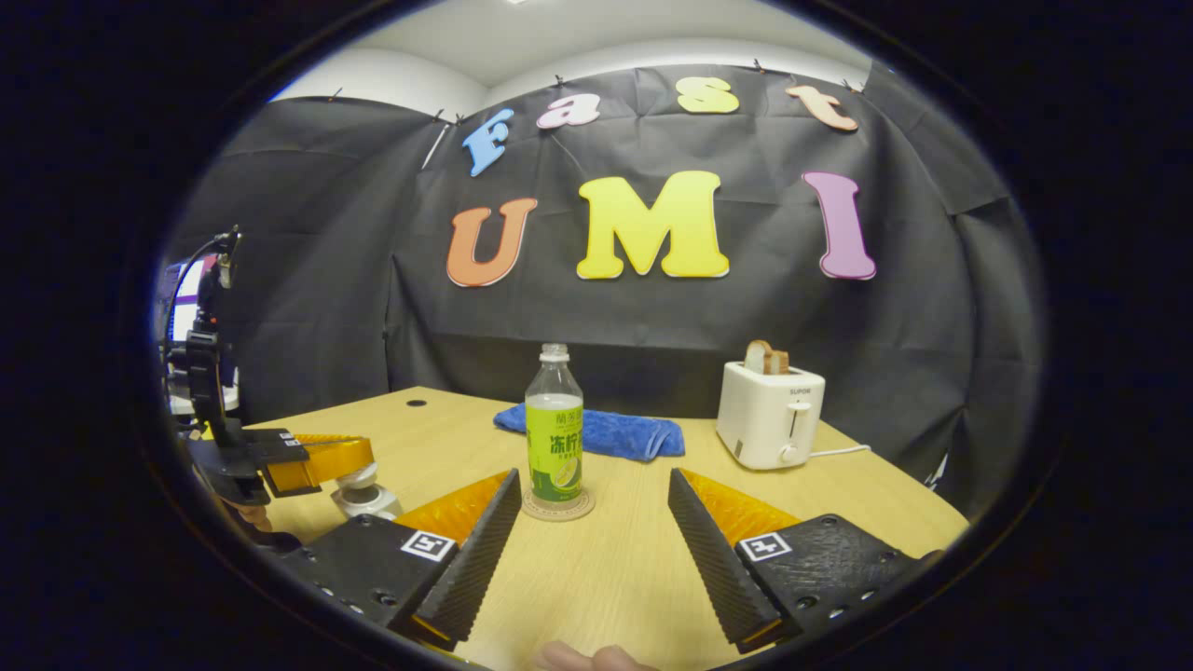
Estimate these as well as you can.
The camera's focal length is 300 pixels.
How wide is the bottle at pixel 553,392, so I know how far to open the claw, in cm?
roughly 5.6 centimetres

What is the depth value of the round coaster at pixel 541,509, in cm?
About 28.9 centimetres from the camera.

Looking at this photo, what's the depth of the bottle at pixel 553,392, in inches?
It's 11.4 inches away.

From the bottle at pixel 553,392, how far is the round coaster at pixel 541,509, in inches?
Somewhere around 6.4 inches.

